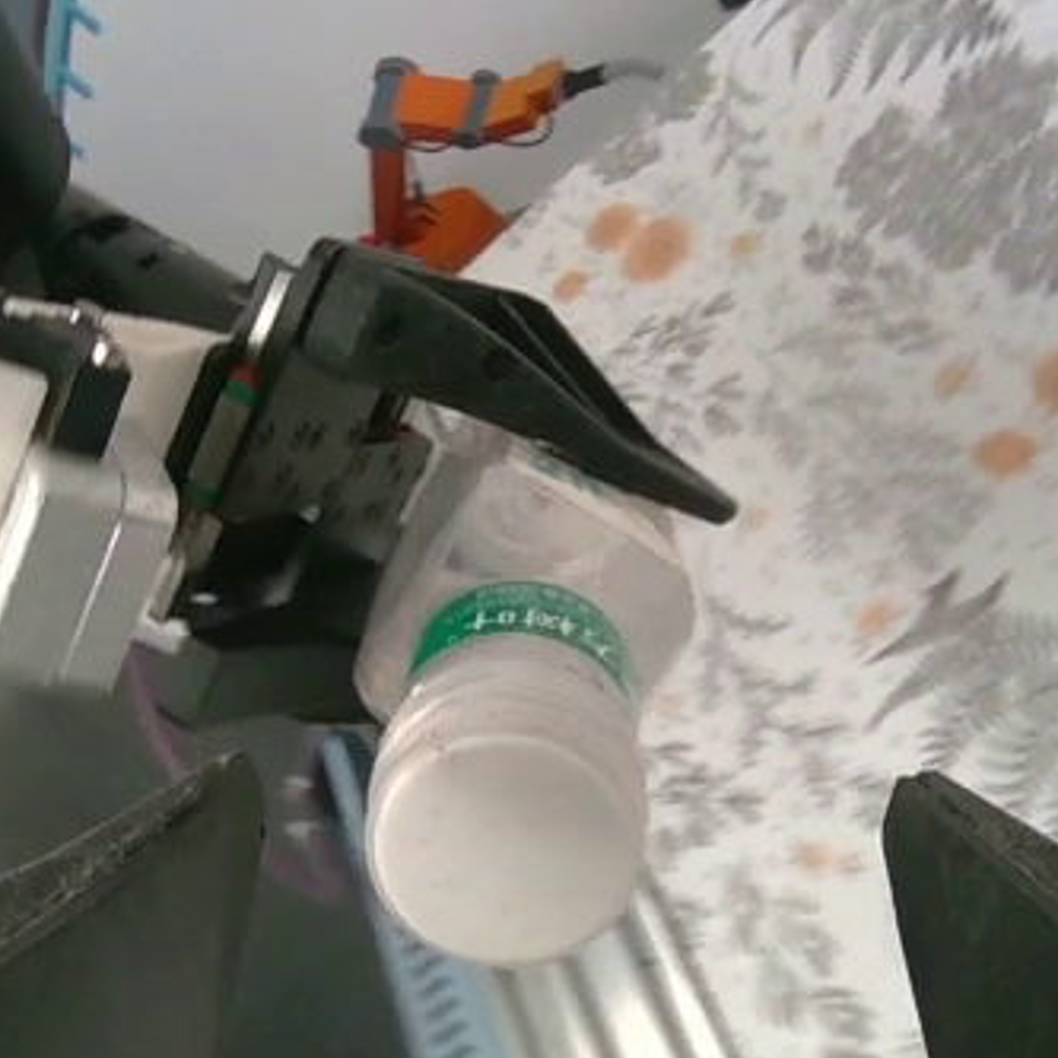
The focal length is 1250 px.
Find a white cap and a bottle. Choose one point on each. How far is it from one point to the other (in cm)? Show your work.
White cap: at (503, 802), depth ≈ 17.1 cm
Bottle: at (532, 605), depth ≈ 21.0 cm
Difference across the image ≈ 2.8 cm
Depth difference = 21.0 − 17.1 = 3.9 cm
Total distance = √(difference across the image² + depth difference²) = √(2.8² + 3.9²) = 4.8 cm
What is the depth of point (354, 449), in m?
0.292
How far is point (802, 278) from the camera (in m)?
0.579
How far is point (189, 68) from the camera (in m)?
0.657
